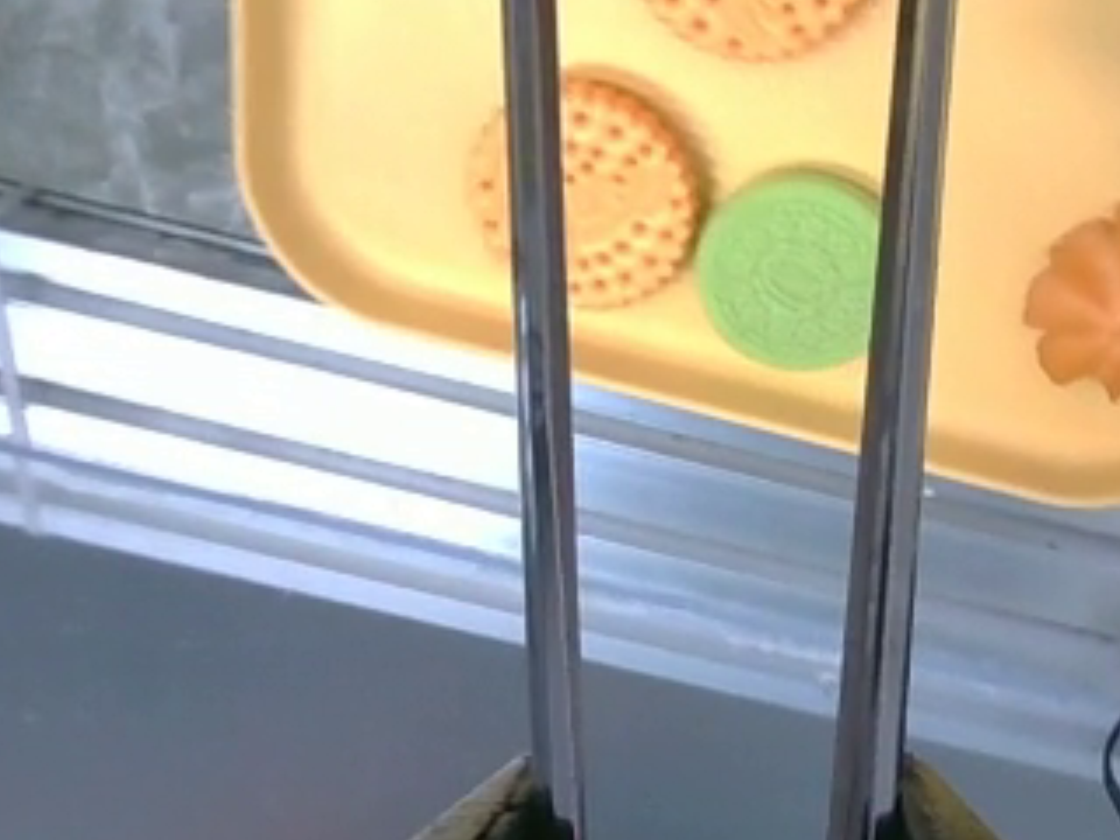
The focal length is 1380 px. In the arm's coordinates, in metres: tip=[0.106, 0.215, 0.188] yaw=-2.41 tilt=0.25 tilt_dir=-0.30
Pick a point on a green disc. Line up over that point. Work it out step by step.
Green disc: at (785, 267)
Spot straight below the gripper: (857, 208)
Offset right in the image ≈ -0.014 m
Offset up in the image ≈ -0.013 m
Image right, in the arm's axes = (cos(yaw), sin(yaw)) = (cos(-2.41), sin(-2.41)) = (-0.744, -0.668)
Image up, in the arm's axes = (-sin(yaw), cos(yaw)) = (0.668, -0.744)
Move = offset right · image right + offset up · image up = -0.014 · (-0.744, -0.668) + (-0.013) · (0.668, -0.744) = (0.002, 0.019) m
Target = tip + move = (0.106, 0.215) + (0.002, 0.019) = (0.108, 0.234) m
Distance to move = √(0.002² + 0.019²) = 0.019 m
Lined up before the move (within 0.02 m)? 0.019 < 0.02, so yes
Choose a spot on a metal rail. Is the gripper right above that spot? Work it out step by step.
Metal rail: at (327, 316)
Spot straight below the gripper: (857, 208)
Offset right in the image ≈ -0.123 m
Offset up in the image ≈ -0.035 m
Image right, in the arm's axes = (cos(yaw), sin(yaw)) = (cos(-2.41), sin(-2.41)) = (-0.744, -0.668)
Image up, in the arm's axes = (-sin(yaw), cos(yaw)) = (0.668, -0.744)
Move = offset right · image right + offset up · image up = -0.123 · (-0.744, -0.668) + (-0.035) · (0.668, -0.744) = (0.068, 0.108) m
Target = tip + move = (0.106, 0.215) + (0.068, 0.108) = (0.174, 0.323) m
Distance to move = √(0.068² + 0.108²) = 0.128 m
Lined up (within 0.02 m)? 0.128 ≥ 0.02, so no
